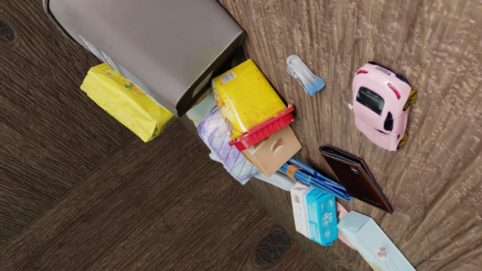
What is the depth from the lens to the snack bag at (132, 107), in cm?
67.0
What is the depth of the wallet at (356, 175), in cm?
55.0
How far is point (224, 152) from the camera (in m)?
0.736
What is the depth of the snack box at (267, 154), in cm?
69.0
